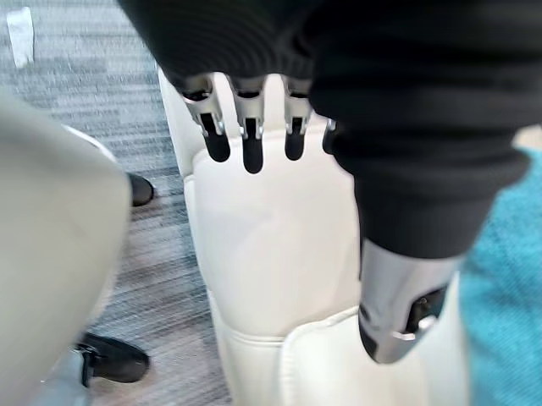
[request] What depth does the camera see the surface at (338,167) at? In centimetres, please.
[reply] Approximately 23.4cm.
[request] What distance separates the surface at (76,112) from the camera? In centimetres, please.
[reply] The camera is 51.8cm from the surface at (76,112).
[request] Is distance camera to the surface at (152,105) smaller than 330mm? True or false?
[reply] False.
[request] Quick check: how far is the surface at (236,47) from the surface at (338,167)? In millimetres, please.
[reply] My estimate is 179mm.
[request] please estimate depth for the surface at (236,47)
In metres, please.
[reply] Its depth is about 0.067m.
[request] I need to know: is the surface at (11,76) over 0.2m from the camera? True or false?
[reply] True.
